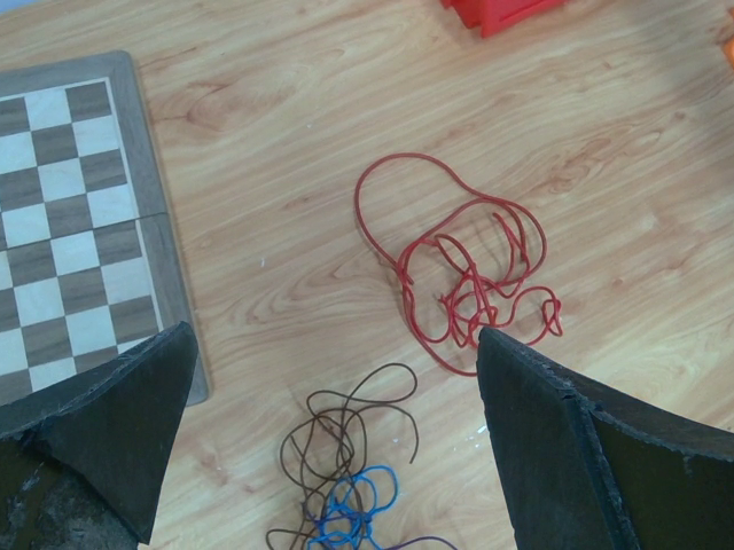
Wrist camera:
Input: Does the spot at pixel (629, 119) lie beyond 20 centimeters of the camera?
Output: Yep
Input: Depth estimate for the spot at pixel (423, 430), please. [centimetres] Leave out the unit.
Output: 38.9
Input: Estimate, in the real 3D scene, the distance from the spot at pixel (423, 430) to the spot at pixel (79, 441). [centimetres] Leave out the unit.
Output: 33.6
